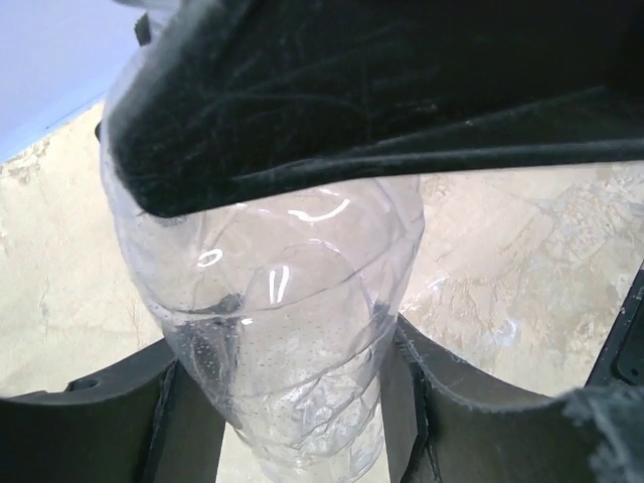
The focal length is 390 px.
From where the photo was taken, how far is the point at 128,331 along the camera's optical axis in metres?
0.395

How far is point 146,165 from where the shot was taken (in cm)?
6.1

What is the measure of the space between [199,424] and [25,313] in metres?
0.422

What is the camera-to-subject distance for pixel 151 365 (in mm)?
85

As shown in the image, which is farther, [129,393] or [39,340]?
[39,340]

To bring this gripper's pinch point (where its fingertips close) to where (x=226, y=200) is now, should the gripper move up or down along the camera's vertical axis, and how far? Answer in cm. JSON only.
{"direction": "up", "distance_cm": 3.2}

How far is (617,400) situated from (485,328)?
386 mm

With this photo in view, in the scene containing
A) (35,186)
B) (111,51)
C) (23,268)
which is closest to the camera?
(23,268)

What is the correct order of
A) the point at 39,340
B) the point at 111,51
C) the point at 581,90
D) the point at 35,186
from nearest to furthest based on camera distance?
the point at 581,90 → the point at 39,340 → the point at 35,186 → the point at 111,51

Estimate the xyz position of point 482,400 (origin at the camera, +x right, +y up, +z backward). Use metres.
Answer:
(0.025, -0.026, -0.064)

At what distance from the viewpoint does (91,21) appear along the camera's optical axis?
539 millimetres

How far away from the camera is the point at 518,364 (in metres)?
0.370

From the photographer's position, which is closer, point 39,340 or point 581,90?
point 581,90

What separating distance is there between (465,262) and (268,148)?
398mm

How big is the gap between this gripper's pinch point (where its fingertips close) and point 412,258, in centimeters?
28.7

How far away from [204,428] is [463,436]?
0.237 feet

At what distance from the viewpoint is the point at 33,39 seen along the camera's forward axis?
0.501 m

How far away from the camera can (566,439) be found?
37 mm

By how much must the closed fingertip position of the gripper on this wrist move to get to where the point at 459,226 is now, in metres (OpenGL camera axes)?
(0.158, 0.045, -0.300)

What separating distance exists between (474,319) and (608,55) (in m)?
0.368

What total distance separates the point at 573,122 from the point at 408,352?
60 mm

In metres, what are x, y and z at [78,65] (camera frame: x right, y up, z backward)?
(-0.358, 0.257, -0.557)

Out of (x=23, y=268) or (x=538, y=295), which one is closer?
(x=538, y=295)

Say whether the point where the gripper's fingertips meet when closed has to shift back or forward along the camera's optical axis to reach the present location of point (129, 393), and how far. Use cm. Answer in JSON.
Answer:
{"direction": "back", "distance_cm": 8.3}

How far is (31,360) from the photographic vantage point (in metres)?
0.381

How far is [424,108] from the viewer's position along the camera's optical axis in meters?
0.062

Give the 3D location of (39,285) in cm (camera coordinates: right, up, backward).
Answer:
(-31.5, -4.4, -42.2)
